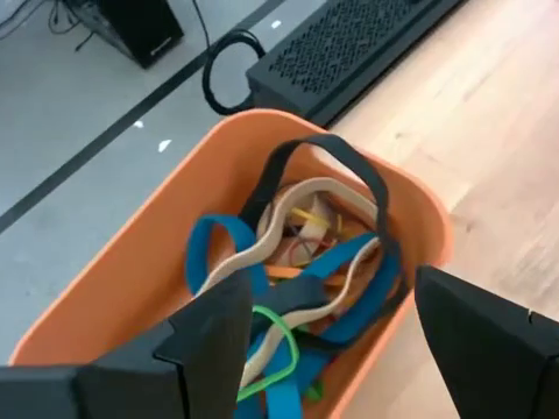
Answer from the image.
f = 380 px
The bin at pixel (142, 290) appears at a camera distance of nine inches.
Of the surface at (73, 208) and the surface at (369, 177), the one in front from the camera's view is the surface at (369, 177).
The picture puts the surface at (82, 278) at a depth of eight inches.
